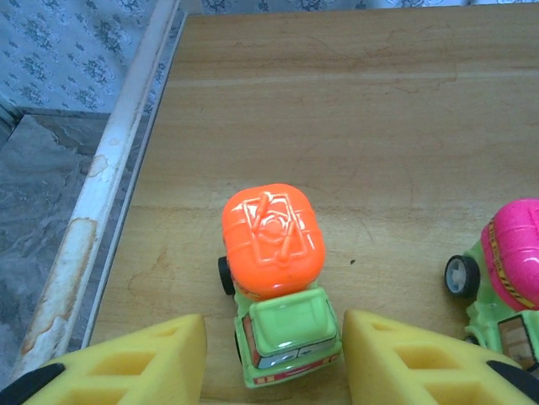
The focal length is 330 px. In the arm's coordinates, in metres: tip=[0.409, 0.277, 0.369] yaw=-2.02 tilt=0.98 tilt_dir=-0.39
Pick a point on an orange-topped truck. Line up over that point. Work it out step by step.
Orange-topped truck: pixel (274, 270)
Where the gripper would land: (274, 327)
Offset right in the image ~ 0.002 m
Offset up in the image ~ 0.009 m
Image right, in the arm's axes = (cos(yaw), sin(yaw)) = (cos(-2.02), sin(-2.02)) = (-0.434, -0.901)
Image up, in the arm's axes = (-sin(yaw), cos(yaw)) = (0.901, -0.434)
Move = offset right * image right + offset up * image up = 0.002 * (-0.434, -0.901) + 0.009 * (0.901, -0.434) = (0.007, -0.006) m
New position = tip + move = (0.409, 0.277) + (0.007, -0.006) = (0.416, 0.271) m
Length of the move = sqrt(0.007**2 + (-0.006)**2) = 0.009 m
Lined up before the move (within 0.02 m)? 0.009 < 0.02, so yes
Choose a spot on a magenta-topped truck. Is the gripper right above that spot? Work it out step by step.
Magenta-topped truck: pixel (508, 269)
Where the gripper would land: (274, 327)
Offset right in the image ~ 0.060 m
Offset up in the image ~ 0.009 m
Image right, in the arm's axes = (cos(yaw), sin(yaw)) = (cos(-2.02), sin(-2.02)) = (-0.434, -0.901)
Image up, in the arm's axes = (-sin(yaw), cos(yaw)) = (0.901, -0.434)
Move = offset right * image right + offset up * image up = 0.060 * (-0.434, -0.901) + 0.009 * (0.901, -0.434) = (-0.018, -0.058) m
New position = tip + move = (0.409, 0.277) + (-0.018, -0.058) = (0.391, 0.219) m
Length of the move = sqrt((-0.018)**2 + (-0.058)**2) = 0.061 m
Lined up (within 0.02 m)? 0.061 >= 0.02, so no
